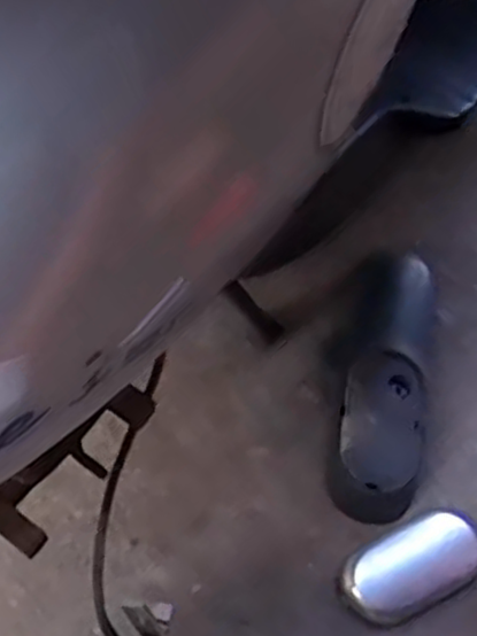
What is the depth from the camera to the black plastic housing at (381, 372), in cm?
89.9
